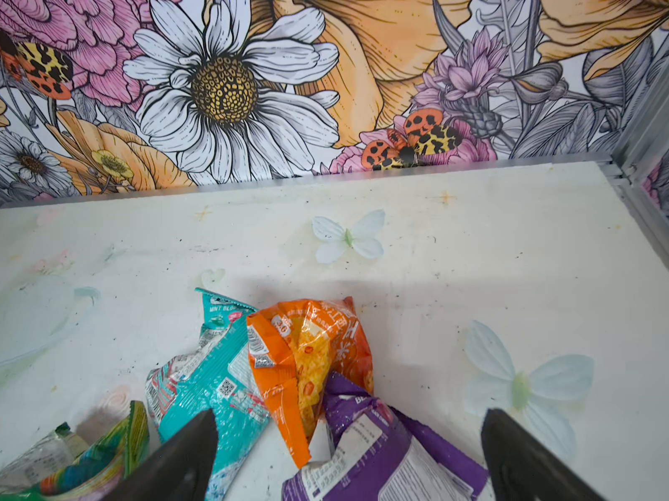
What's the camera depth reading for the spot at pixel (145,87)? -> Roughly 0.433 metres.
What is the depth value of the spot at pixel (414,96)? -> Looks like 0.388 metres.
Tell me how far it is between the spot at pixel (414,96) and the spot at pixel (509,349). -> Close to 0.319 metres.
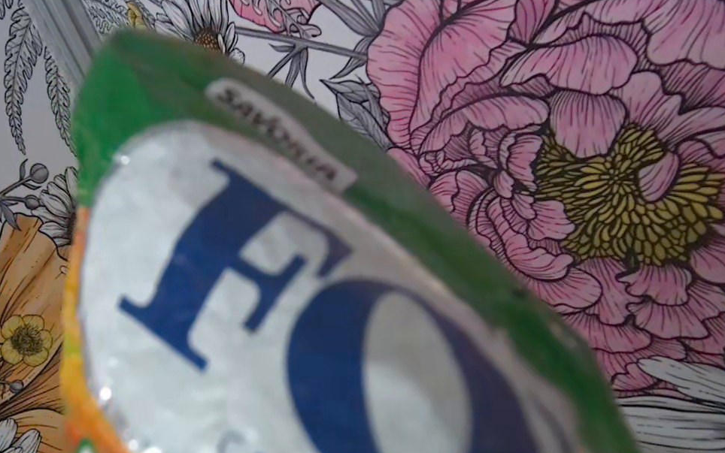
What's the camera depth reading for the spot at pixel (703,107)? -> Roughly 0.319 metres.
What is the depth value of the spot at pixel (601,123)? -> Looks like 0.345 metres.
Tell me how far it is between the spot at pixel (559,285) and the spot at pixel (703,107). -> Close to 0.142 metres.
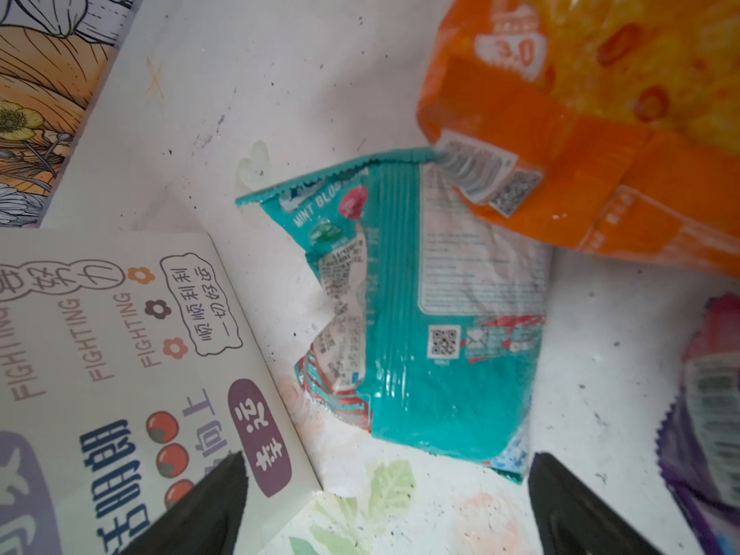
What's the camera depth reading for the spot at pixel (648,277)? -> Roughly 0.117 metres.
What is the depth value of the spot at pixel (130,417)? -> Looks like 0.150 metres.
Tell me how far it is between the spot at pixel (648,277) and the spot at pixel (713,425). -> Close to 0.063 metres.
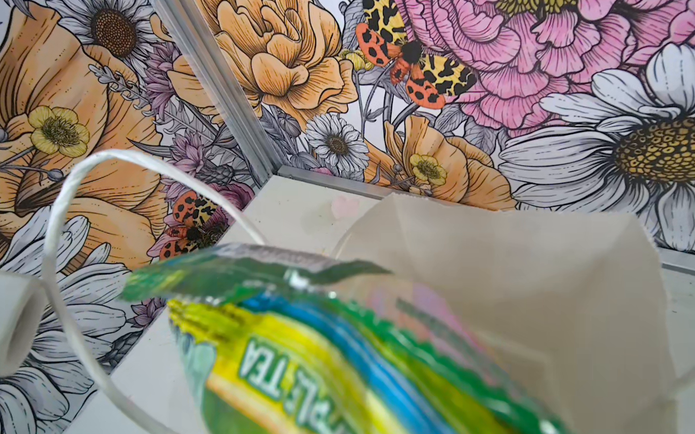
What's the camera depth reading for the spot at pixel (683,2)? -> Roughly 0.244 metres.
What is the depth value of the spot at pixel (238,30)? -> Looks like 0.525 metres.
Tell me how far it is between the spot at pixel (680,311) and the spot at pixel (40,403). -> Close to 0.809 metres.
